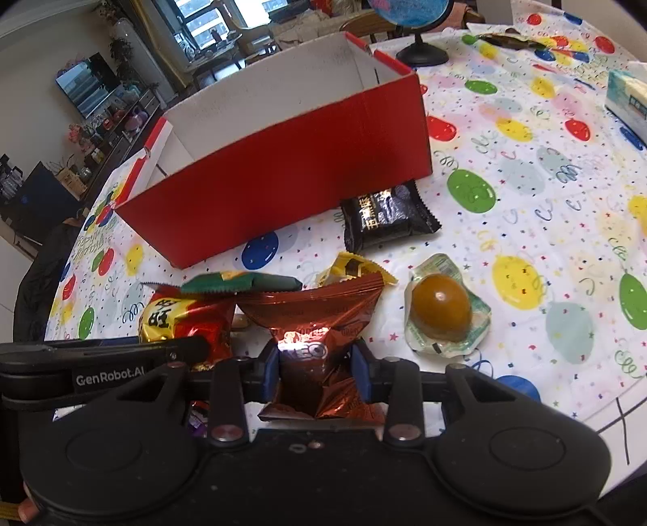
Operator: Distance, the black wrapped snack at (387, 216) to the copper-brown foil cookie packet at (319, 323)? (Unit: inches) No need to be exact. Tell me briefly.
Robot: ~5 inches
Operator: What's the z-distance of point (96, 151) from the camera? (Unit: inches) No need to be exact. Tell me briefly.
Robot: I'd estimate 87 inches.
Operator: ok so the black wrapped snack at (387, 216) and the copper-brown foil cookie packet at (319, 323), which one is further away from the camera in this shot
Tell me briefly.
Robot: The farther one is the black wrapped snack.
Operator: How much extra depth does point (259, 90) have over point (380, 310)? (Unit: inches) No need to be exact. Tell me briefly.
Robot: I'd say 5 inches.
